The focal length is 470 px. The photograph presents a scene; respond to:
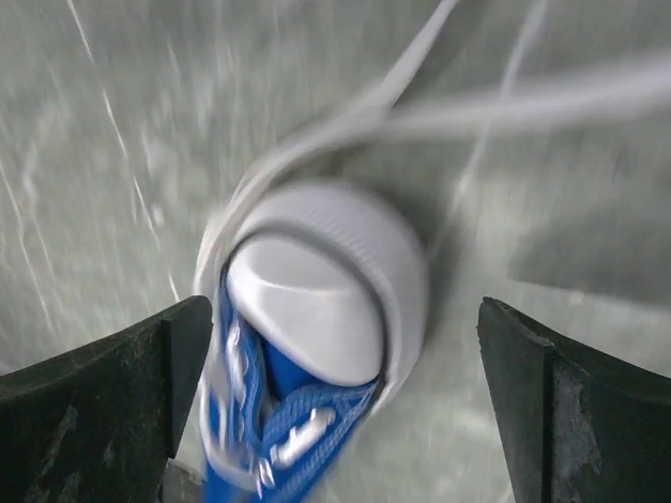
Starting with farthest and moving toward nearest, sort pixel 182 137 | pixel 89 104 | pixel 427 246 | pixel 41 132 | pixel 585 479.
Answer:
1. pixel 41 132
2. pixel 89 104
3. pixel 182 137
4. pixel 427 246
5. pixel 585 479

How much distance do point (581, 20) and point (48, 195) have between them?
0.307 metres

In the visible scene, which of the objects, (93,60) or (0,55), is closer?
(93,60)

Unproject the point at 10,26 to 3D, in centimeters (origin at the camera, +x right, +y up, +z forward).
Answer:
(-16.0, 11.1, 23.7)

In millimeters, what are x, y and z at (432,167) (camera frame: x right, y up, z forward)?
(33, 28, 153)

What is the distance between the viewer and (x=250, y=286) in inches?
6.63

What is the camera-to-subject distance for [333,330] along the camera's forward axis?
0.532ft

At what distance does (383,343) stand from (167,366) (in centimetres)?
7.7

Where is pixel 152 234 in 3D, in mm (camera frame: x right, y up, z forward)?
(-100, 9, 260)

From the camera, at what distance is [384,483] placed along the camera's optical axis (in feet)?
0.854

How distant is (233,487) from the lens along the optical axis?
208 mm

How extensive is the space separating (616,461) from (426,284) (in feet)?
0.350

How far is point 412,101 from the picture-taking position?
0.146 meters

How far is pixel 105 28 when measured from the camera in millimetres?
202

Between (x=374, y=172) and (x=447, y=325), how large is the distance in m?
0.067

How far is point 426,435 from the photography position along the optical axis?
22.1 centimetres

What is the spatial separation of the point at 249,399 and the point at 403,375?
2.49 inches

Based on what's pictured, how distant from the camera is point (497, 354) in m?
0.126

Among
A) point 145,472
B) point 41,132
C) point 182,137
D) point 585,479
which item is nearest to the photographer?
point 585,479

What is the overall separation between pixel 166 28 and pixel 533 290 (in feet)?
0.559

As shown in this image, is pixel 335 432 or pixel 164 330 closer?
pixel 164 330

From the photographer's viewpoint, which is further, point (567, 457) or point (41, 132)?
point (41, 132)

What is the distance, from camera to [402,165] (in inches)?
6.24
